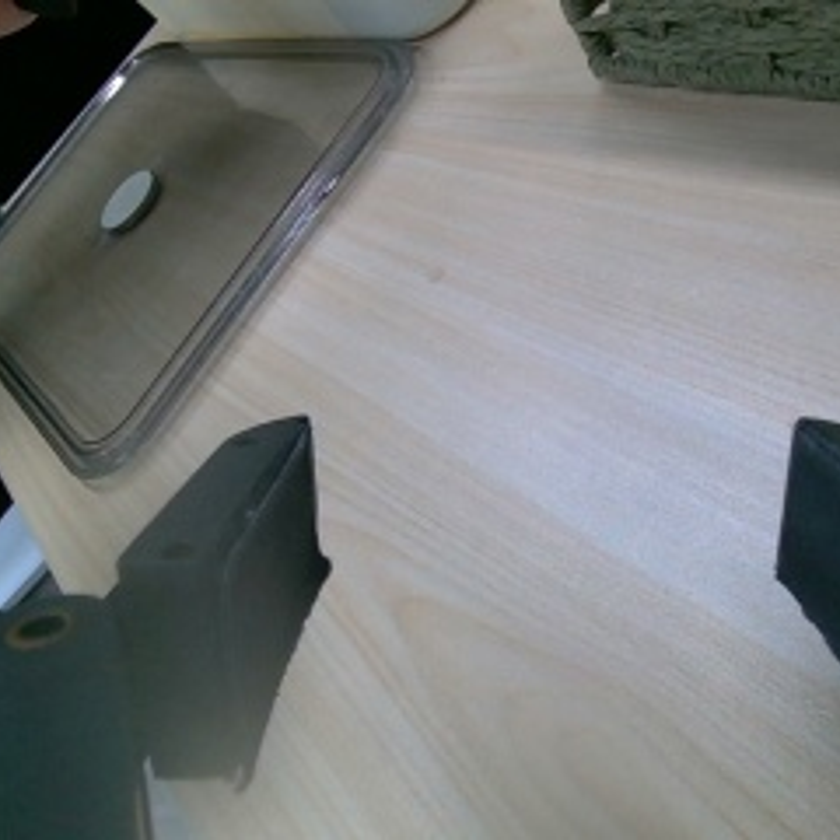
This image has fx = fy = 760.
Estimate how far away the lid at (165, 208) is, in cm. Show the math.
Physical span ≈ 20.5 cm
Edge pixels: (17, 400), (294, 43)
Apparent span = √((294 - 17)² + (400 - 43)²) = 452 px
Depth = focal length · physical span / apparent span = 760 · 20.5 / 452 = 34.5 cm
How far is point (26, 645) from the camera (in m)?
0.06
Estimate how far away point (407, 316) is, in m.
0.23
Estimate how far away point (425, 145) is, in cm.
26.5
